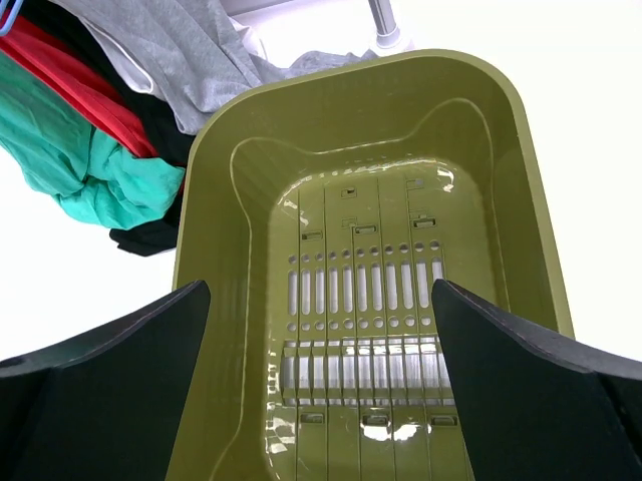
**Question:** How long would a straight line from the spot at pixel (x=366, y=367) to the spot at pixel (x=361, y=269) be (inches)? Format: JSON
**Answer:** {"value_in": 4.1}

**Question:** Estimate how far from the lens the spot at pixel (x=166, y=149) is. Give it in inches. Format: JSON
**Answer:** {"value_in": 18.2}

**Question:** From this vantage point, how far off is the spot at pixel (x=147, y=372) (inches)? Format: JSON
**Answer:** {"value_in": 4.0}

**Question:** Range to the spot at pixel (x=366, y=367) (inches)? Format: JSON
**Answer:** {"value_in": 15.5}

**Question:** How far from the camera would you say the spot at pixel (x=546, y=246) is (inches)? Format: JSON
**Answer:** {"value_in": 9.5}

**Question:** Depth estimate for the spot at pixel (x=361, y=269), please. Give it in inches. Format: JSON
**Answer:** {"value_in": 17.0}

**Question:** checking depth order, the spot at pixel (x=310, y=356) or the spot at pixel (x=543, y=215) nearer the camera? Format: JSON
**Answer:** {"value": "spot at pixel (x=543, y=215)"}

